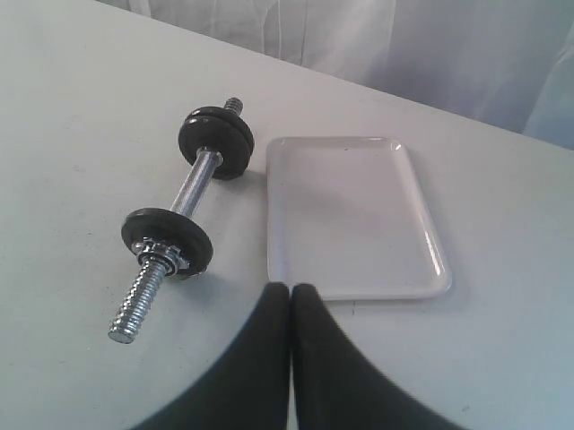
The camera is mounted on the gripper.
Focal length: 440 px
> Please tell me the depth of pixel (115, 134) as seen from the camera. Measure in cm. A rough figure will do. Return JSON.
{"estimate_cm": 60}
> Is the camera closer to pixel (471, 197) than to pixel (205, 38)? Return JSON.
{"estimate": true}
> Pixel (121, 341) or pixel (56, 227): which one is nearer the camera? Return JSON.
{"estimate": "pixel (121, 341)"}
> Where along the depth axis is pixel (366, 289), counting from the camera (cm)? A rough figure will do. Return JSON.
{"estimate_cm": 45}
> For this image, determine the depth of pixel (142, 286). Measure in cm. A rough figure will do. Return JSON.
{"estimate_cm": 38}
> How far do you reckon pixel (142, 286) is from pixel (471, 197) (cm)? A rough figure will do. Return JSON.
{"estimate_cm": 40}
